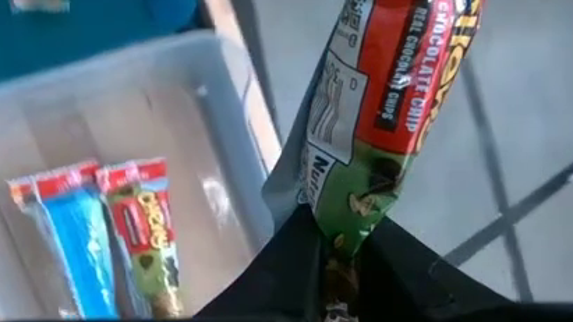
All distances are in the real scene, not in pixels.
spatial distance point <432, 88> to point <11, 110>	0.228 m
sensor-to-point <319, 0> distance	1.364 m
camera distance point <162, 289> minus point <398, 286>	0.170 m
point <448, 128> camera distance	1.489 m
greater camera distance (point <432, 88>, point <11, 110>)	point <11, 110>
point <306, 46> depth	1.345 m
